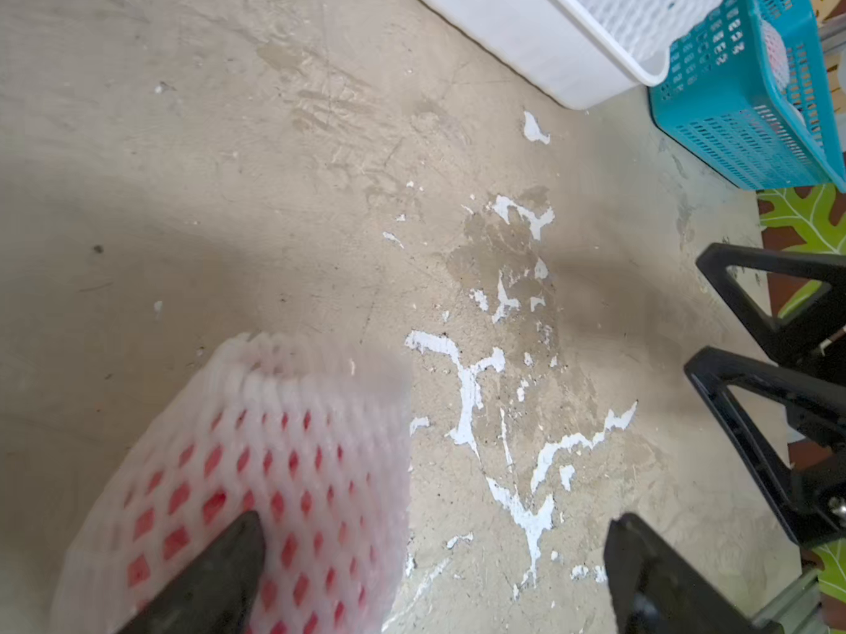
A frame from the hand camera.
Along the gripper's pointing direction, would the blue basket near [719, 105] lie beyond a 21 cm advance? Write 1 for yes and 0 for no.
1

hmm, the blue basket near [719, 105]... left of my hand or right? Tell me briefly.
The answer is right.

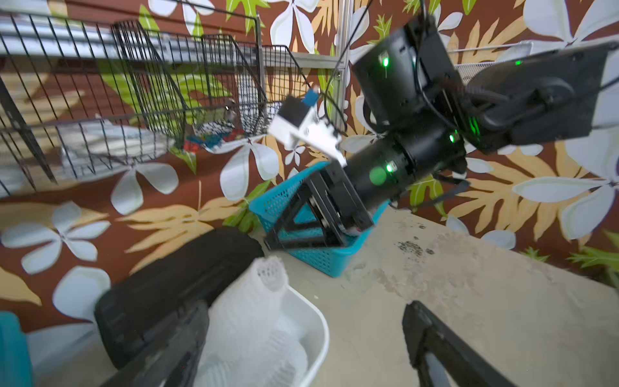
Along the gripper's pointing direction, would the teal basket near [329, 260] lie beyond a 20 cm advance? Write 1 for yes and 0 for no.
1

hmm, the teal basket near [329, 260]... left of my hand or right? Tell me briefly.
The answer is right.

